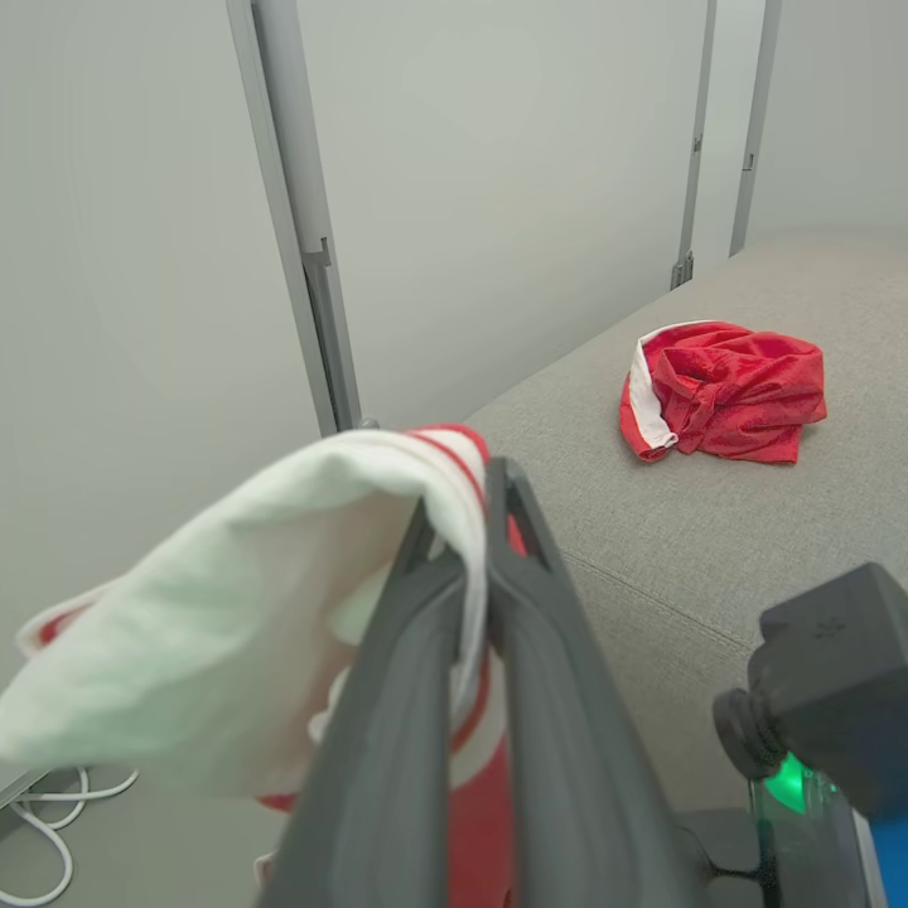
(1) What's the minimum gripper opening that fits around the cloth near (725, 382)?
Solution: 16.9 cm
